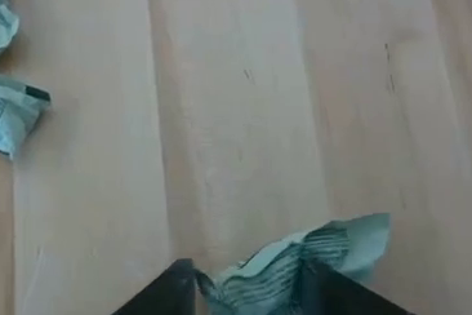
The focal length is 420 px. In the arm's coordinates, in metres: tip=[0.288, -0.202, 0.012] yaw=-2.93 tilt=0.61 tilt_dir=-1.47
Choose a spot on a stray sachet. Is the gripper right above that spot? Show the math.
Stray sachet: at (252, 292)
Spot straight below the gripper: (250, 278)
Offset right in the image ≈ 0.000 m
Offset up in the image ≈ -0.004 m
Image right, in the arm's axes = (cos(yaw), sin(yaw)) = (cos(-2.93), sin(-2.93)) = (-0.978, -0.210)
Image up, in the arm's axes = (-sin(yaw), cos(yaw)) = (0.210, -0.978)
Move = offset right × image right + offset up × image up = 0.000 × (-0.978, -0.210) + (-0.004) × (0.210, -0.978) = (-0.001, 0.004) m
New position = tip + move = (0.288, -0.202) + (-0.001, 0.004) = (0.287, -0.198) m
Distance to move = √((-0.001)² + 0.004²) = 0.004 m
Lined up (within 0.02 m)? 0.004 < 0.02, so yes
